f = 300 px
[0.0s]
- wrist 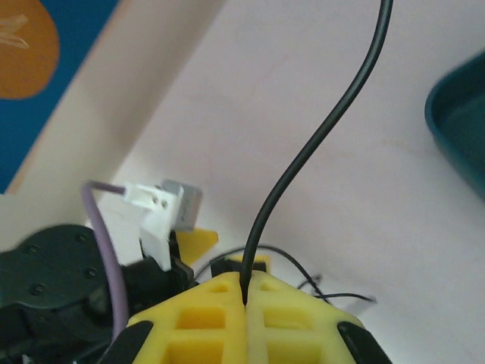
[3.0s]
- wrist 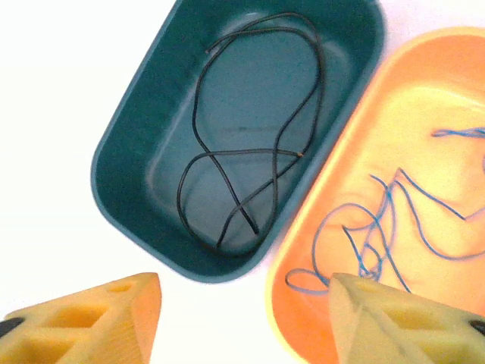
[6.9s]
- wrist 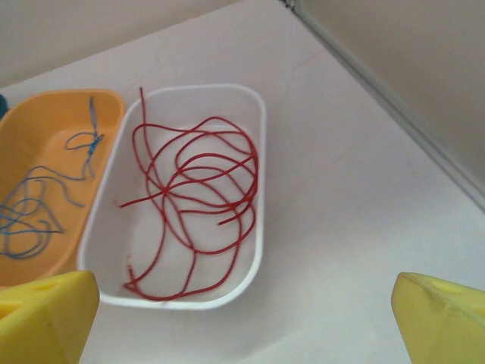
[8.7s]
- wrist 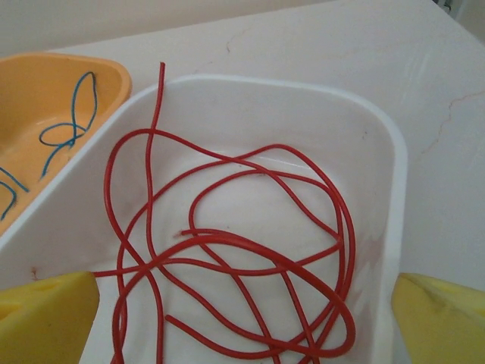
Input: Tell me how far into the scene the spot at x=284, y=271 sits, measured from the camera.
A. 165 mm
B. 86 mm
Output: A
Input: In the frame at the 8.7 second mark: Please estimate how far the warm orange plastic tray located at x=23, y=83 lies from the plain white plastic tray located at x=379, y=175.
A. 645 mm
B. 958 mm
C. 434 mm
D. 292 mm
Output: D
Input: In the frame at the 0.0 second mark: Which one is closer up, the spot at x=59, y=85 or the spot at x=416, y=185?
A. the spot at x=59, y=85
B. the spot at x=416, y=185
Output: B
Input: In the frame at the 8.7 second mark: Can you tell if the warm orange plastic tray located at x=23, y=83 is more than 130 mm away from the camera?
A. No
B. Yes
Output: B
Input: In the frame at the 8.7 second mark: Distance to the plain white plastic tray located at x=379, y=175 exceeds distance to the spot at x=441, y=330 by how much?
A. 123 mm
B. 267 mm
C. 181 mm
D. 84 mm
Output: D
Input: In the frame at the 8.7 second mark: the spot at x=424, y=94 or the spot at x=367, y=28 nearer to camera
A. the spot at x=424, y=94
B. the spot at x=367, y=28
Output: A
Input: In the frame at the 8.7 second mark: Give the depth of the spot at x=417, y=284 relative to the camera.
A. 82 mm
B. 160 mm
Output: A
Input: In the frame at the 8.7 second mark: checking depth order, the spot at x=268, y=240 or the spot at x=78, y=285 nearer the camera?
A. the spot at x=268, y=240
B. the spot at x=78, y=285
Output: B
